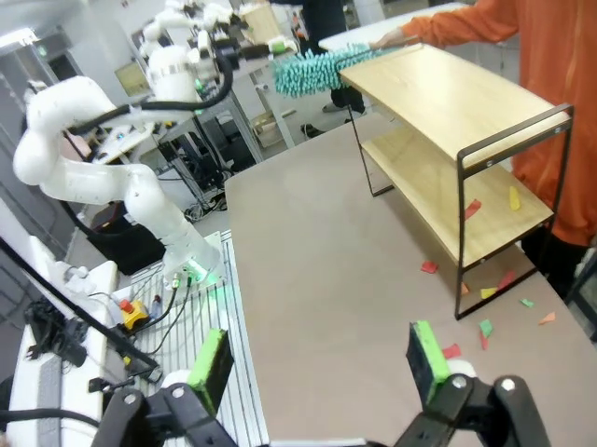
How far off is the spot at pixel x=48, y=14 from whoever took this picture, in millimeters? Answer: The z-distance from the camera to the spot at pixel x=48, y=14 is 3296 mm.
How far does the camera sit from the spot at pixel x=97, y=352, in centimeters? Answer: Seen from the camera, the spot at pixel x=97, y=352 lies at a depth of 87 cm.
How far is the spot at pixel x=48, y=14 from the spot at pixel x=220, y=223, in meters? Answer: The distance from the spot at pixel x=48, y=14 to the spot at pixel x=220, y=223 is 4.63 m.
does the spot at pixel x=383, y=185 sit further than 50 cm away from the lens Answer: yes
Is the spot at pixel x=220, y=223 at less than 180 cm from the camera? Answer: no
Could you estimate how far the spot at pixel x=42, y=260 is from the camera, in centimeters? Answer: From where the picture was taken, the spot at pixel x=42, y=260 is about 94 cm away.
